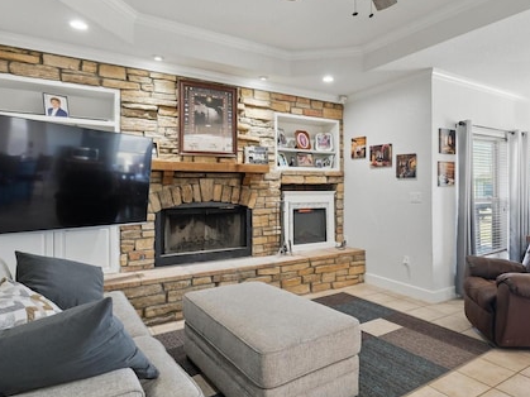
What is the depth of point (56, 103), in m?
3.422
